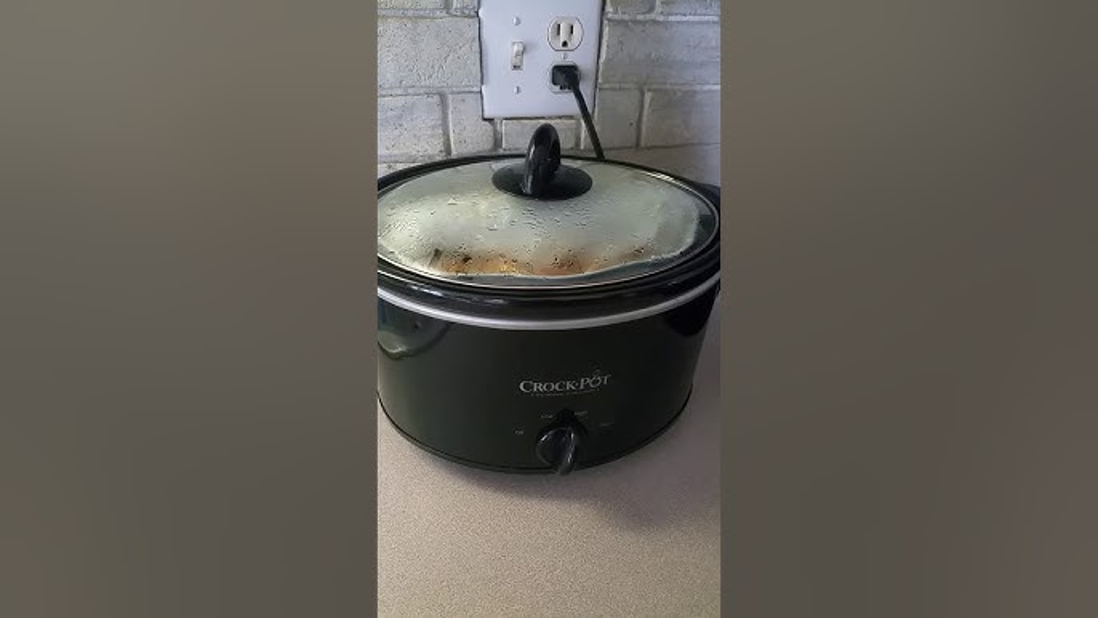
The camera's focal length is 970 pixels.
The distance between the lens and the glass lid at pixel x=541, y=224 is 974 mm.
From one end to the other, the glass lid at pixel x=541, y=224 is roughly 343 mm.
